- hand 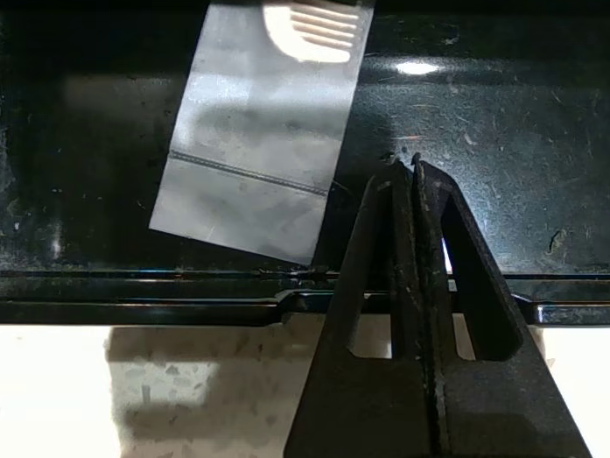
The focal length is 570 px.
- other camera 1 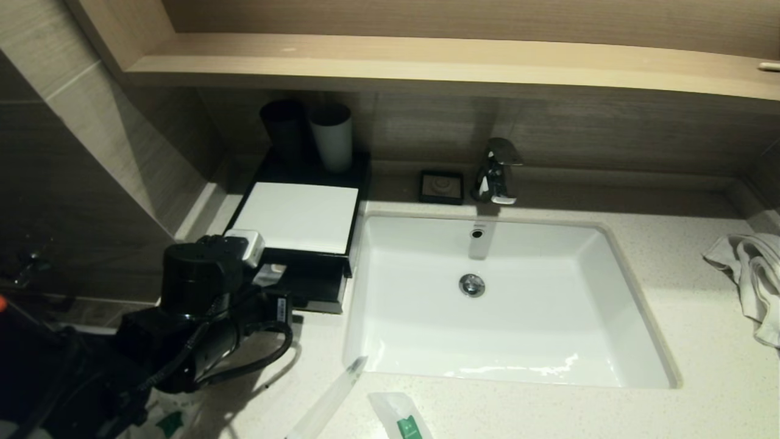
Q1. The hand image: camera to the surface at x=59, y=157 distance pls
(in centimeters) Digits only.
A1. 14.0

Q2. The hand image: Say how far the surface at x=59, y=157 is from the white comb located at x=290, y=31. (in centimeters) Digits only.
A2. 6.2

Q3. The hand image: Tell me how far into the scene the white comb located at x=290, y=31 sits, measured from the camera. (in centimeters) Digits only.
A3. 13.1

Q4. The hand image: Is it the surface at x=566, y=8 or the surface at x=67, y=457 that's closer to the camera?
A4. surface at x=566, y=8

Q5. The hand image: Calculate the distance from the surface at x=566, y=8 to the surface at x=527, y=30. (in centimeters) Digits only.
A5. 1.0

